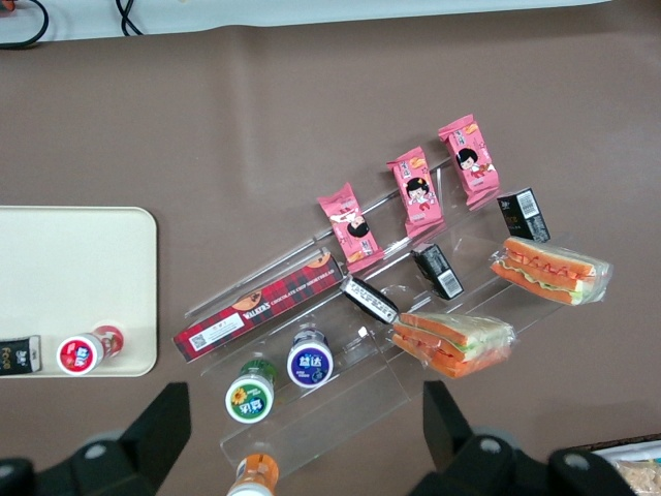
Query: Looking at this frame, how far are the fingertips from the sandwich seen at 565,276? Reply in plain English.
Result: Looks like 35.5 cm.
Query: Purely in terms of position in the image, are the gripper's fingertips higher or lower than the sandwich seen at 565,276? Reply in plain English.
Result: In the image, the gripper's fingertips appear lower than the sandwich seen at 565,276.
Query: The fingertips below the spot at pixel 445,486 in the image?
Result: No.
